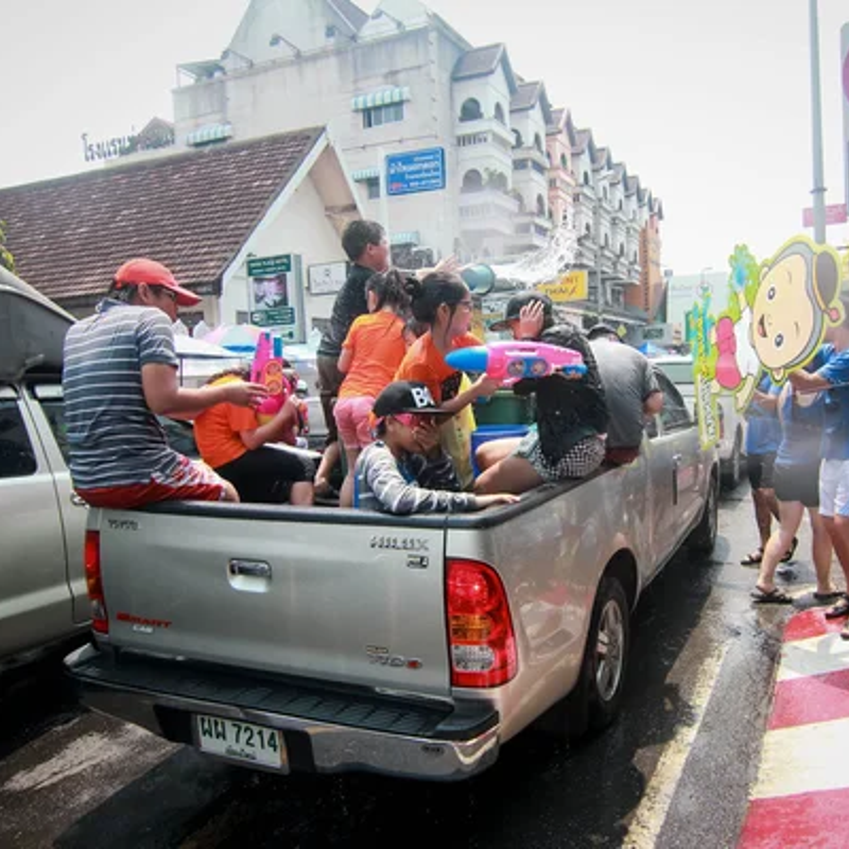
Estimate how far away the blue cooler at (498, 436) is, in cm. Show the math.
Opposite edges: (473, 473), (531, 427)
Real size ≈ 44.4 cm
Apparent size = √((531 - 473)² + (473 - 427)²) = 74 px
Focal length ≈ 730 px
Distance from the camera = focal length × real size / apparent size = 730 × 44.4 / 74 = 438.0 cm
